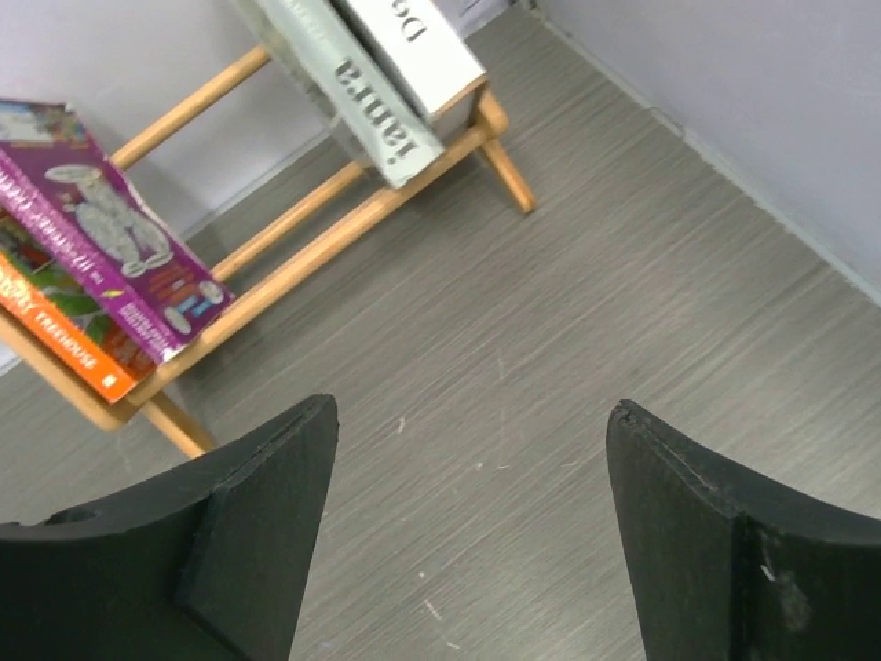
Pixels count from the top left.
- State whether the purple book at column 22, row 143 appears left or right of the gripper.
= left
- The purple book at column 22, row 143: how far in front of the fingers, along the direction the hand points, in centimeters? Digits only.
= 25.9
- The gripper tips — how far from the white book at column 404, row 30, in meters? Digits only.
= 0.280
